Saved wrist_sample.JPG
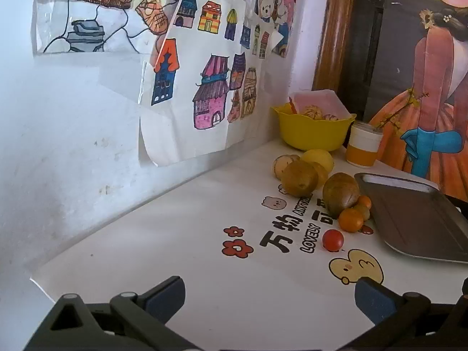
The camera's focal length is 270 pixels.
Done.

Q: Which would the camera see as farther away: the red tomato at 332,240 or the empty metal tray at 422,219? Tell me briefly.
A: the empty metal tray
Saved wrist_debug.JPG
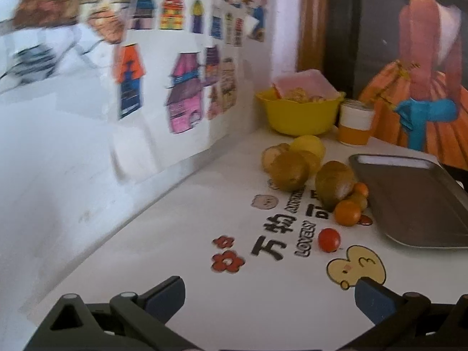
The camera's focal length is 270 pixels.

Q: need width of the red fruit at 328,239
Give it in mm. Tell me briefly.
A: About 23 millimetres.
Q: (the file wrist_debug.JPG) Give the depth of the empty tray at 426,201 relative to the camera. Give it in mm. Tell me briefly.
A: About 375 millimetres.
